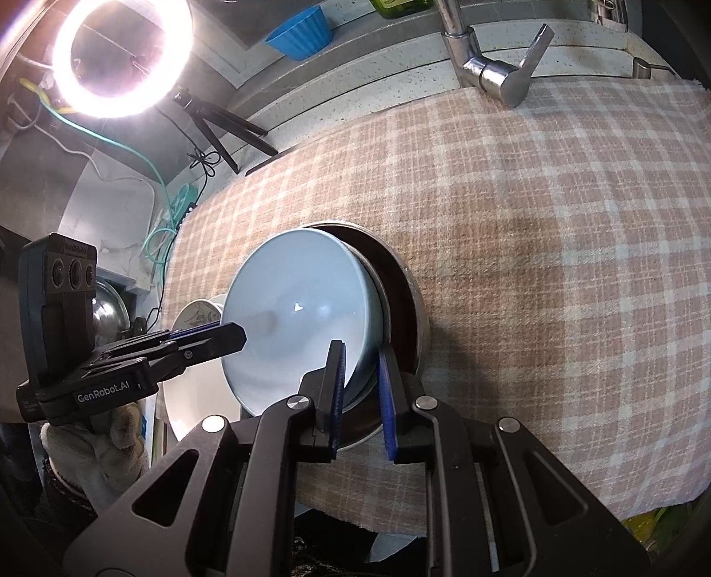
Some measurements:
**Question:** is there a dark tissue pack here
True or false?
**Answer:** False

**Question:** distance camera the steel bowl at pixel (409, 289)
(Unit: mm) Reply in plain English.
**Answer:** The distance between the lens and the steel bowl at pixel (409, 289) is 135 mm.

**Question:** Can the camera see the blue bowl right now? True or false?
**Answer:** True

